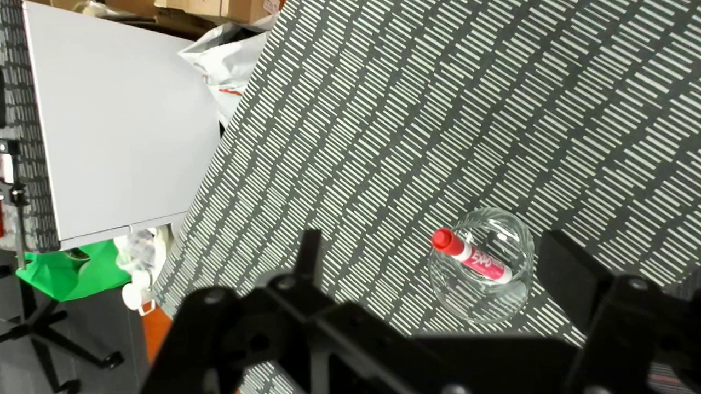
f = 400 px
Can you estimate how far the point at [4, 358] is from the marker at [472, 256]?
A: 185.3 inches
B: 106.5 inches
B
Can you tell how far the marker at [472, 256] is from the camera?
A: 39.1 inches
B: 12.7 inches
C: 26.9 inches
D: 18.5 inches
B
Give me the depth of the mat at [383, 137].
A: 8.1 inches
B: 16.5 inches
B
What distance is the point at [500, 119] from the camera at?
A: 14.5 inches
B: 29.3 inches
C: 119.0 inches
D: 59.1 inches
A
